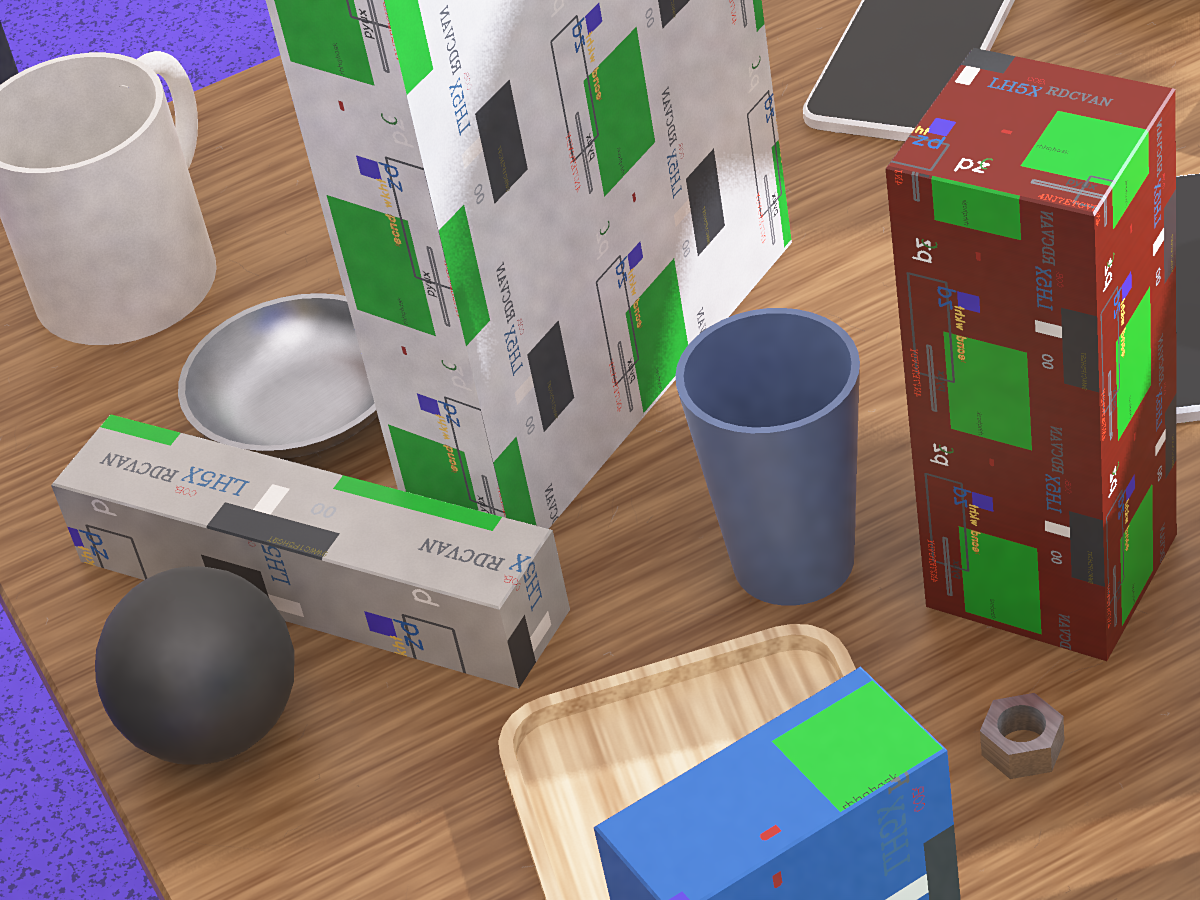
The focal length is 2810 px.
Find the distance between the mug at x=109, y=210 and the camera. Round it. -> 118 cm
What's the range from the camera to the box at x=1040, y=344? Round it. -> 92 cm
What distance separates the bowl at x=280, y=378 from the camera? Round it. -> 119 cm
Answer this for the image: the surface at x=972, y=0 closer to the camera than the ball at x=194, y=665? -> no
